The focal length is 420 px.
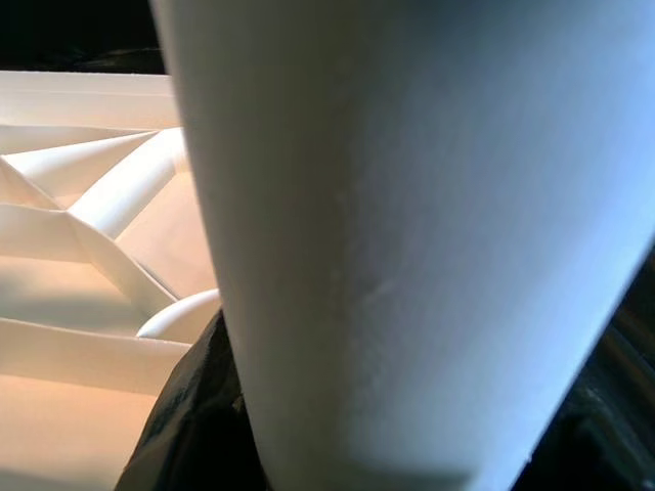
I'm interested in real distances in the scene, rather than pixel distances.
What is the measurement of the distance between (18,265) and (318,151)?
0.699ft

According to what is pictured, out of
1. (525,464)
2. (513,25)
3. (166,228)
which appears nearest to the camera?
(513,25)

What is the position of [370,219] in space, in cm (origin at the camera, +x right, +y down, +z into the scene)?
(0.5, -0.2, 4.5)

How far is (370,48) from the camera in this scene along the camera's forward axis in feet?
0.123

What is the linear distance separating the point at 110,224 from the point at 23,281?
0.045m

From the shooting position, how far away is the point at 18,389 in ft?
0.439

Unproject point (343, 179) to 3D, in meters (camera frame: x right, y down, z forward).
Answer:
(0.002, -0.006, 0.043)

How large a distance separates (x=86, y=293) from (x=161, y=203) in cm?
6.9

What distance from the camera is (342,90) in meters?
0.039

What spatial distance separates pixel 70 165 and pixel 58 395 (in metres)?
0.162

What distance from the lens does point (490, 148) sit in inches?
1.64

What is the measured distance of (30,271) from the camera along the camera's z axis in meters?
0.193

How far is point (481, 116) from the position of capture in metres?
0.040

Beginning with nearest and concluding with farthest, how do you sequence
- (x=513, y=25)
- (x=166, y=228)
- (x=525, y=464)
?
1. (x=513, y=25)
2. (x=525, y=464)
3. (x=166, y=228)

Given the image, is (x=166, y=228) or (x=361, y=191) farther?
(x=166, y=228)

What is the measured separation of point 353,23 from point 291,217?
0.067ft

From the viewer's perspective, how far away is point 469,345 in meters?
0.052

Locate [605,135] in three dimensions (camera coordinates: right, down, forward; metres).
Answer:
(0.029, -0.011, 0.044)

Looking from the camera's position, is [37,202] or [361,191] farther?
[37,202]

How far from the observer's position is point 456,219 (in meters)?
0.045

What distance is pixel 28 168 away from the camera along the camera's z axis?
0.240 meters

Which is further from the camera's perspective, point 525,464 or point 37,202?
point 37,202
